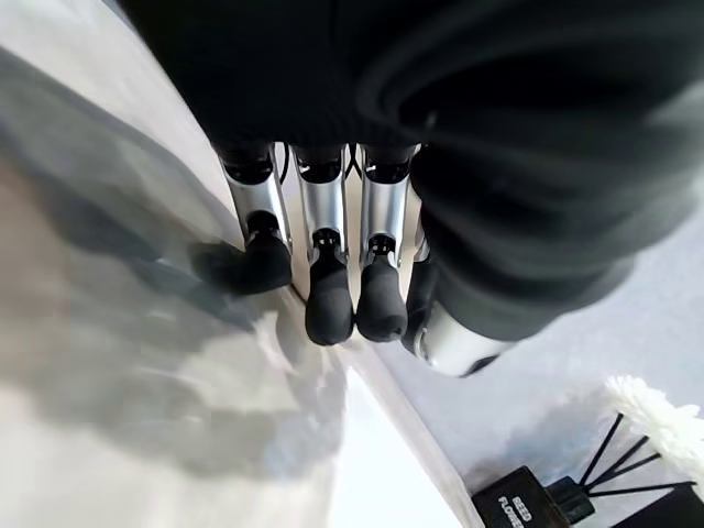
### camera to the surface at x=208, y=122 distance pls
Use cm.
Around 7.4 centimetres.

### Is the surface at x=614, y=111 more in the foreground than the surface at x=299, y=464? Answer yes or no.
Yes.

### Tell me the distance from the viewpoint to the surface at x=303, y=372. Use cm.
Around 11.5 centimetres.

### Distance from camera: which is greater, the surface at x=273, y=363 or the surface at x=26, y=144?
The surface at x=273, y=363.

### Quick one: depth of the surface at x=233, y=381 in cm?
Around 7.2 centimetres.

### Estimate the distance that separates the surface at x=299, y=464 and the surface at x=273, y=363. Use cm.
Around 2.8 centimetres.

